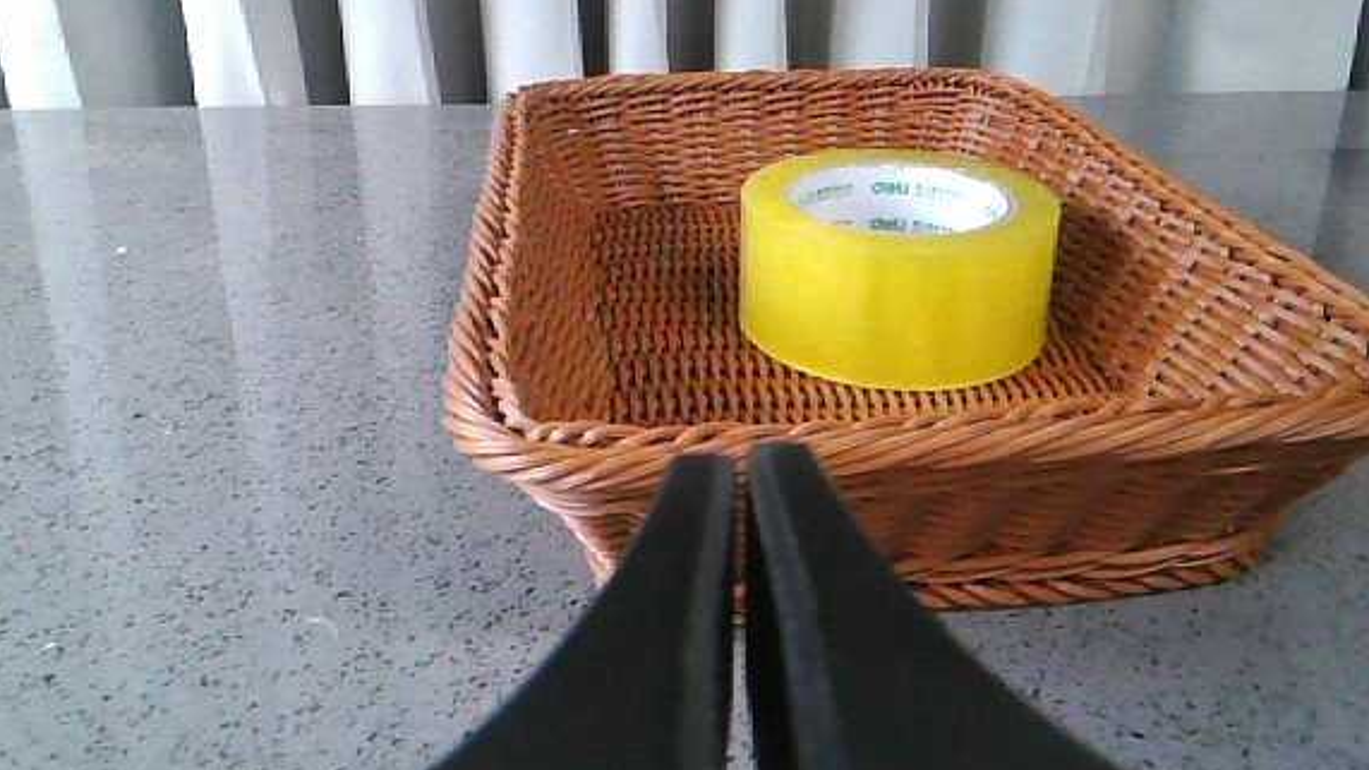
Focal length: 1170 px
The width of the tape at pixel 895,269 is 10.4 centimeters.
